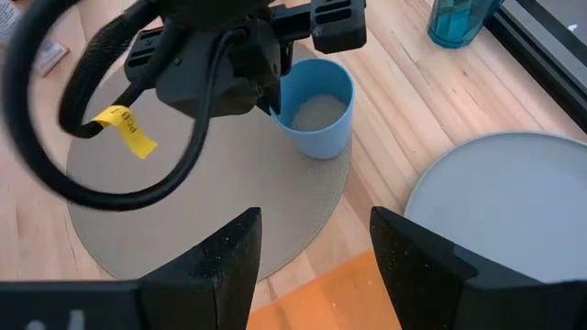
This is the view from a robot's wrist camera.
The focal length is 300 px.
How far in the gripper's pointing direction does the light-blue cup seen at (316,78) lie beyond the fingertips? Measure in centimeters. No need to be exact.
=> Approximately 26 cm
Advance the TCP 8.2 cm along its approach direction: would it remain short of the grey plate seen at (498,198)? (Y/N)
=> Y
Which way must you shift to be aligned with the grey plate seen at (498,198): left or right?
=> Right
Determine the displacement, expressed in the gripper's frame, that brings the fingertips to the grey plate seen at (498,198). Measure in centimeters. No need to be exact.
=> 22 cm right; 9 cm down; 20 cm forward
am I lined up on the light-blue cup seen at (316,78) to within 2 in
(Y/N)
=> Y
